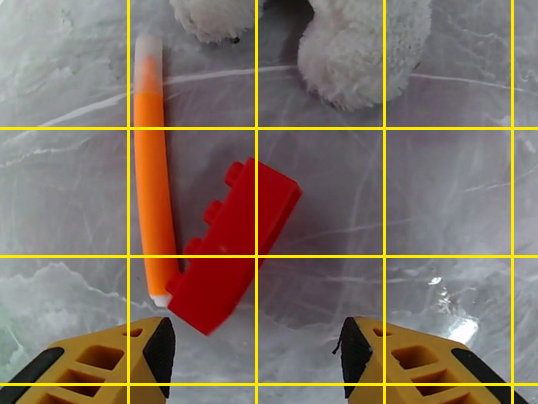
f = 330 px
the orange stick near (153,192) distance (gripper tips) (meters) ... 0.08
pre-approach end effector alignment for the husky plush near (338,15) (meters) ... right 0.03, up 0.09
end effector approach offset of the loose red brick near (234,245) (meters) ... 0.03
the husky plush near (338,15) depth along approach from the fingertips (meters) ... 0.05
